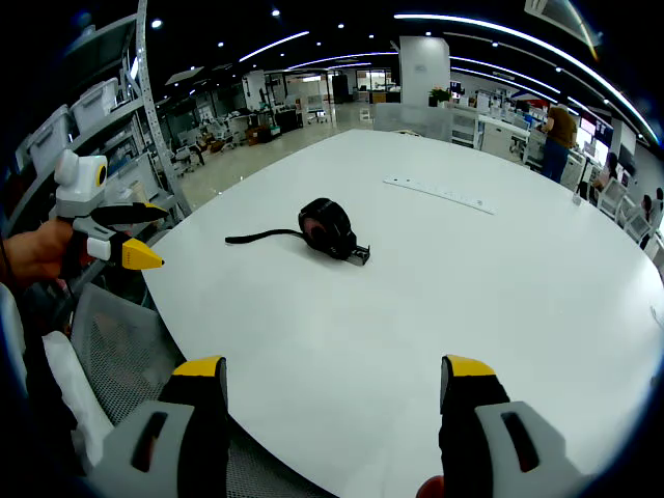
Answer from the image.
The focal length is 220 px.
**Question:** Could you estimate how far the point at (294, 402) is from the camera (cm)? Number only.
**Answer:** 20.3

**Question:** How far does the camera sit from the point at (292, 108) (cm)? Number only.
**Answer:** 445.1

**Question:** What's the camera's distance to the point at (371, 158) (cm)? Number only.
**Answer:** 69.3

**Question:** I'd like the distance from the camera to the point at (291, 261). Measure in cm. Number only.
**Answer:** 36.5

**Question:** depth of the point at (221, 111) relative to the point at (205, 236), how much more
Measure in cm. Number only.
**Answer:** 377.7

